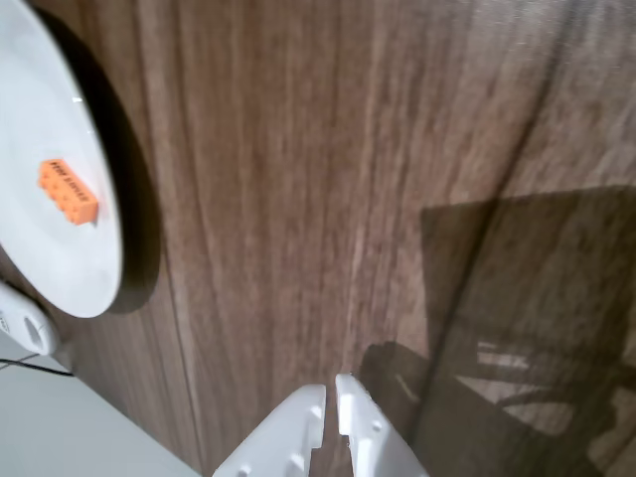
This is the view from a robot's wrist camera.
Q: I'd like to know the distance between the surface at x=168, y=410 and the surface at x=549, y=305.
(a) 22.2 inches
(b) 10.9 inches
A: (b) 10.9 inches
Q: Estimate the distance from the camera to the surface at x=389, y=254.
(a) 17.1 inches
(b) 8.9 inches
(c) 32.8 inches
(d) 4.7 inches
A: (d) 4.7 inches
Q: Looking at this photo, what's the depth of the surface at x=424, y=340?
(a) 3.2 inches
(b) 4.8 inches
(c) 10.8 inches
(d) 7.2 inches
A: (b) 4.8 inches
